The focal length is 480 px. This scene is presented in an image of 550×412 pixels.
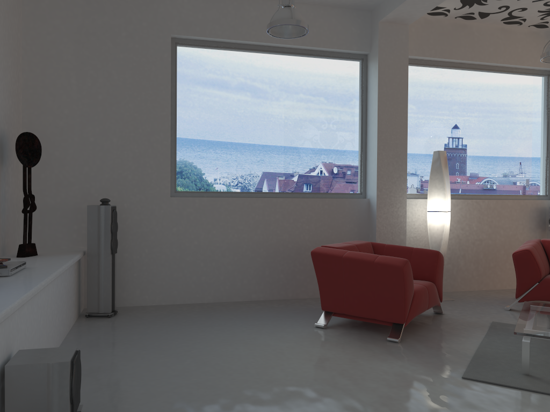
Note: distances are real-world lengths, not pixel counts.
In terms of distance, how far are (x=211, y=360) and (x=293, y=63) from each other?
371 cm

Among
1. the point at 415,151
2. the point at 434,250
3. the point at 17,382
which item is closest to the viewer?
the point at 17,382

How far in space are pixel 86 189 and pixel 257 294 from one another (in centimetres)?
223

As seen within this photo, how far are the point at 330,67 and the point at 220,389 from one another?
418cm

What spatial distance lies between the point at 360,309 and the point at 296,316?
81 centimetres

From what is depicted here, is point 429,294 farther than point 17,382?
Yes

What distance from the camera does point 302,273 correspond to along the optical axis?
18.7 ft

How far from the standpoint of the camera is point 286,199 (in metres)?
5.62

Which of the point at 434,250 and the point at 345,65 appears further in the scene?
the point at 345,65

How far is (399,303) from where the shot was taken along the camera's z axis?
4.06m

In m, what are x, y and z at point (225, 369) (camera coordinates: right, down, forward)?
(-0.35, 1.14, 3.32)

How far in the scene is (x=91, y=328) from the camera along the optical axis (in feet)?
14.2

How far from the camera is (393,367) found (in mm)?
3391

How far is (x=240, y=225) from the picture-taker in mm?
5498

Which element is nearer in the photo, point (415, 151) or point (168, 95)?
point (168, 95)

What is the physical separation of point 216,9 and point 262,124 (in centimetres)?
138

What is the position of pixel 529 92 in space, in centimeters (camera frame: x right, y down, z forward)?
(352, -158, 658)

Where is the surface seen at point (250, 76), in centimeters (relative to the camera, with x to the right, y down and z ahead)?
(-29, -153, 562)

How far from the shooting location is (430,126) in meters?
6.21

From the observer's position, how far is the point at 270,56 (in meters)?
5.68

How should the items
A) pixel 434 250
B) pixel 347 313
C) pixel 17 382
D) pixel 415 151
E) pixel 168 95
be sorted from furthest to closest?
1. pixel 415 151
2. pixel 168 95
3. pixel 434 250
4. pixel 347 313
5. pixel 17 382

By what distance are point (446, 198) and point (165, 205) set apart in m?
3.25

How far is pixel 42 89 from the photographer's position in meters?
4.96
